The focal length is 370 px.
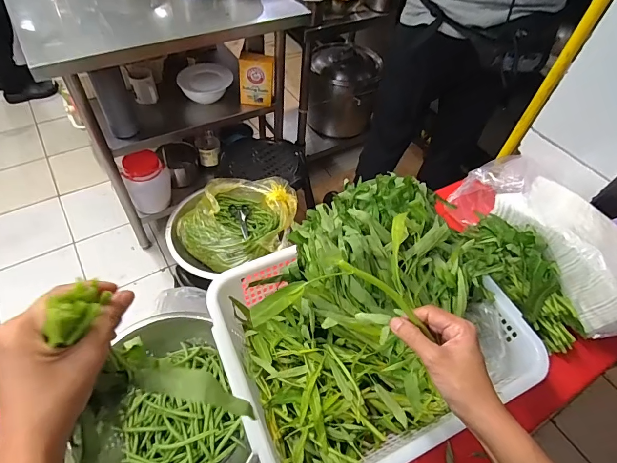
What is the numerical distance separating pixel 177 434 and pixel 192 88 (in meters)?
1.100

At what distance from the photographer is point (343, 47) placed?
68.90 inches

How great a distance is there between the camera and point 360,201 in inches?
25.07

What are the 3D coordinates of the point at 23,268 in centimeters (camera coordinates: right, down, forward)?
(-117.3, 15.1, 152.4)

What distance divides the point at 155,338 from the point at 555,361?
74.0cm

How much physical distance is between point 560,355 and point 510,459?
43.7 centimetres

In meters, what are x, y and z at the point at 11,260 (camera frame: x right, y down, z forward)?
(-1.228, 0.120, 1.532)

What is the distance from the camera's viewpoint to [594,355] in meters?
0.679

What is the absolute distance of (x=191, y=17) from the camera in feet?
4.115

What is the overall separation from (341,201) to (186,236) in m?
0.542

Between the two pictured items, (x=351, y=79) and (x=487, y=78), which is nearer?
(x=487, y=78)

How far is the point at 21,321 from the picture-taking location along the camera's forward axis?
0.247m

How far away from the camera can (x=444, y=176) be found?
1586 mm

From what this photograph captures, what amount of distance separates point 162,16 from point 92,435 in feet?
4.291

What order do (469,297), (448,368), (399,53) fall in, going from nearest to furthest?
(448,368)
(469,297)
(399,53)

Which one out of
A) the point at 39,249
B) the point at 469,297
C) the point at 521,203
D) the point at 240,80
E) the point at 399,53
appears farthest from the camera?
the point at 39,249

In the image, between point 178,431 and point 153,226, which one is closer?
point 178,431

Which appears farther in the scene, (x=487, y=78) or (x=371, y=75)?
(x=371, y=75)

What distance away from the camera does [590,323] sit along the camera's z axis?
66.4 cm

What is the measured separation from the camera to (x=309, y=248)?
568 mm

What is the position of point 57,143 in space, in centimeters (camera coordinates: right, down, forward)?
(-129.2, -45.2, 191.3)

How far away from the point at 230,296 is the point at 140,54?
1.035m

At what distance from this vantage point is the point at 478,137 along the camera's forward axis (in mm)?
1377
